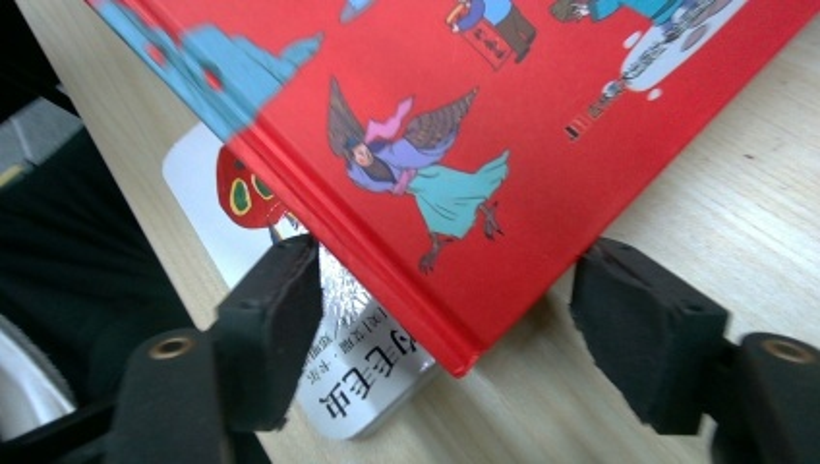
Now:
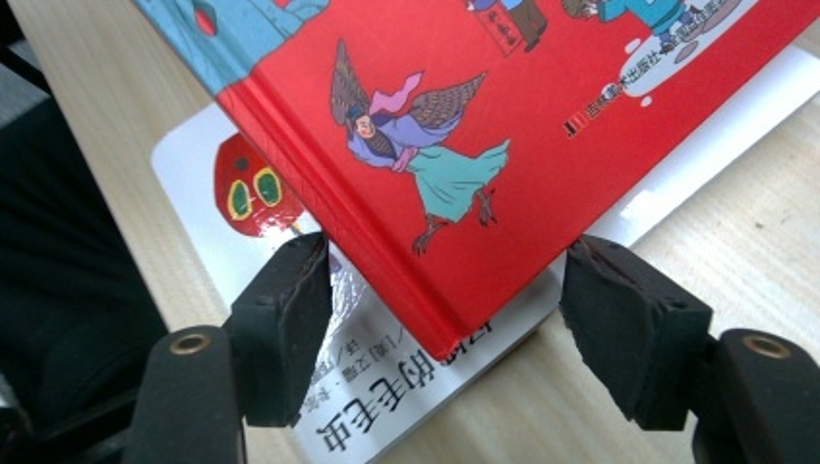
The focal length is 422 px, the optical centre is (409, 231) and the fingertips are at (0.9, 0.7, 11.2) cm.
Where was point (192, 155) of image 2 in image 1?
[197, 160]
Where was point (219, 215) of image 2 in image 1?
[222, 212]
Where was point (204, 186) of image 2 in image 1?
[208, 186]
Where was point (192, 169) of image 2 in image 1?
[198, 172]
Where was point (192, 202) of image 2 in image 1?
[199, 200]
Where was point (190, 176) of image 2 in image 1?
[196, 178]
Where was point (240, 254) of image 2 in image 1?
[242, 246]
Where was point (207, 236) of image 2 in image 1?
[213, 232]
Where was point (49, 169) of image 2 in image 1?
[88, 188]
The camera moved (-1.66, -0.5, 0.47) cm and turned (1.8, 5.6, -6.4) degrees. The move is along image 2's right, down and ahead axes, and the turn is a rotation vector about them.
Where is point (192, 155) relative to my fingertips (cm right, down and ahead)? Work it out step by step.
Same point in image 1: (197, 160)
Lens distortion: small
Without the rotation = (197, 160) rotated by (-1.8, -5.6, 6.4) degrees = (153, 143)
Parallax in x = 153 − 192 = -39 px
Pixels from centre = 153 − 409 = -256 px
Depth = (focal length × move right − pixels from centre × move ahead) / parallax = (422 × (-1.66) − (-256) × 0.47) / (-39) = (-700.52 − (-120.32)) / (-39) = -580.2 / (-39) = 14.9 cm
Right of the camera = (x − centre x) × depth / focal length = (192 − 409) × 14.9 / 422 = -7.7 cm
Down from the camera = (y − centre y) × depth / focal length = (155 − 231) × 14.9 / 422 = -2.7 cm
From the fingertips = (right, down, depth) − fingertips = (-7.7, -2.7, 14.9) − (0.9, 0.7, 11.2) = (-8.6, -3.4, 3.7) cm
Between the fingers? no
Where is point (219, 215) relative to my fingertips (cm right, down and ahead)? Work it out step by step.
Same point in image 1: (222, 212)
Lens distortion: small
Without the rotation = (222, 212) rotated by (-1.8, -5.6, 6.4) degrees = (173, 201)
Parallax in x = 173 − 219 = -46 px
Pixels from centre = 173 − 409 = -236 px
Depth = (focal length × move right − pixels from centre × move ahead) / parallax = (422 × (-1.66) − (-236) × 0.47) / (-46) = (-700.52 − (-110.92)) / (-46) = -589.6 / (-46) = 12.8 cm
Right of the camera = (x − centre x) × depth / focal length = (219 − 409) × 12.8 / 422 = -5.8 cm
Down from the camera = (y − centre y) × depth / focal length = (215 − 231) × 12.8 / 422 = -0.5 cm
From the fingertips = (right, down, depth) − fingertips = (-5.8, -0.5, 12.8) − (0.9, 0.7, 11.2) = (-6.7, -1.2, 1.6) cm
Between the fingers? no
